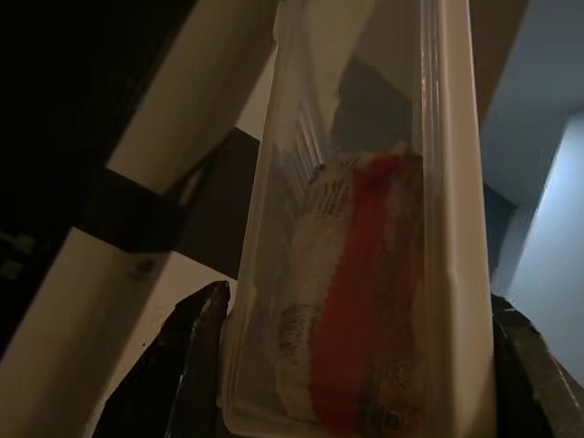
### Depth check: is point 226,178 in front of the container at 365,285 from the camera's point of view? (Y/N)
N

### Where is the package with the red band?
Inside the clear container

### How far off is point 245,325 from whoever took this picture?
About 0.107 meters

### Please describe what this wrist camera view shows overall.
A clear plastic container fills the middle of the view, with a printed package that has a red band inside it. Dark gripper parts show on both sides of the container. The scene is dim, with pale and dark areas behind on the left and a bluish-grey area on the right.

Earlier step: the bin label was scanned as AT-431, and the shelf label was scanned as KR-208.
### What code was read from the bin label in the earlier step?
AT-431

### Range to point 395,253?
About 0.097 meters

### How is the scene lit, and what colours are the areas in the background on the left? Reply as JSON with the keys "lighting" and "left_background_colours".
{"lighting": "dim", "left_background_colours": ["cream", "black"]}

